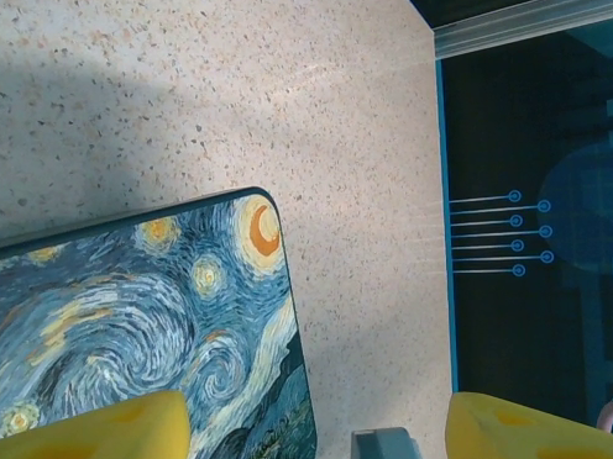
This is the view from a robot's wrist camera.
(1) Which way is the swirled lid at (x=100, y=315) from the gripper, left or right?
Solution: From what I can see, left.
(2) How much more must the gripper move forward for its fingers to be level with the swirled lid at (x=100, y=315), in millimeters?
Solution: I'd say 35 millimeters.
